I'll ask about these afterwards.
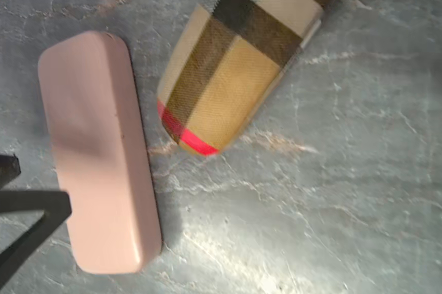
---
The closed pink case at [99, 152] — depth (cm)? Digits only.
24.1
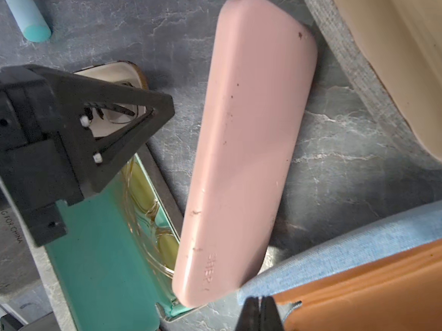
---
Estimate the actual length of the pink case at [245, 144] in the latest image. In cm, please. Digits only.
16.3
